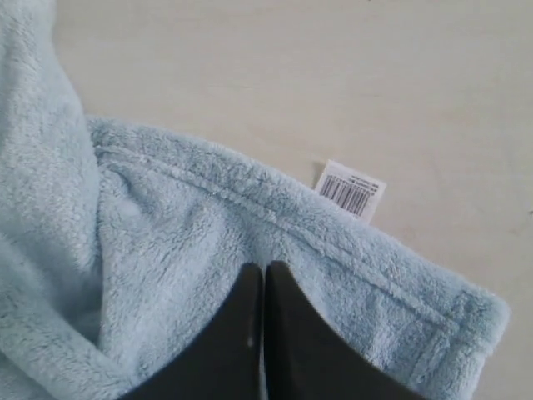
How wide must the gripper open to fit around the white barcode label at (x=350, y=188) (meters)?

0.019 meters

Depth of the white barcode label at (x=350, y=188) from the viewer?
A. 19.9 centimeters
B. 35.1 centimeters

A

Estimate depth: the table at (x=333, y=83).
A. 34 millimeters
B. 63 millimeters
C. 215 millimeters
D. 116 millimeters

C

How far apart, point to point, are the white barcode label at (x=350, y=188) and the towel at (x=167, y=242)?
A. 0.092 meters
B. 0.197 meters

A

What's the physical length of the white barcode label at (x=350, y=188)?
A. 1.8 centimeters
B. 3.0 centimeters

B

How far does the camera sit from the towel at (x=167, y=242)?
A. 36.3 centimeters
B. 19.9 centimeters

B

